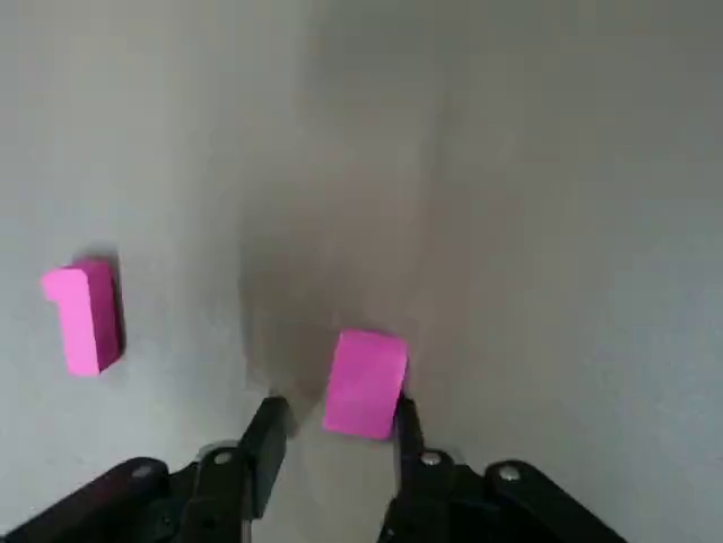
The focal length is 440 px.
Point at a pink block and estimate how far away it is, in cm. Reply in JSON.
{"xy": [364, 384], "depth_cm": 14.2}
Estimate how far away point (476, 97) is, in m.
0.129
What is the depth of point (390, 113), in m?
0.131
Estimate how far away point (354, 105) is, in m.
0.131
